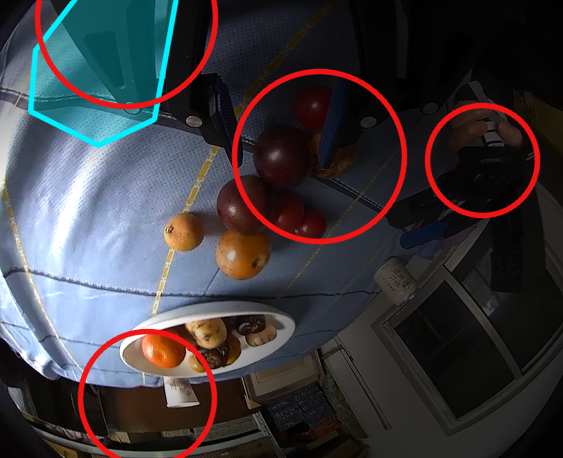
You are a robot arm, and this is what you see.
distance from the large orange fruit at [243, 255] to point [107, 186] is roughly 10.9 cm
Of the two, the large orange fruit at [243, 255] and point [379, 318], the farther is point [379, 318].
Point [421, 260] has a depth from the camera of 108.5 cm.
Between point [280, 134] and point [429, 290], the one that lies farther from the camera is point [429, 290].
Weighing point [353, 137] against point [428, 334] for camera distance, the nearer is point [353, 137].
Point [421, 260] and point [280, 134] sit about 132.6 cm from each other.
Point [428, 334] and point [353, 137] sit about 153.7 cm from each other.
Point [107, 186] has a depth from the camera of 10.7 cm.
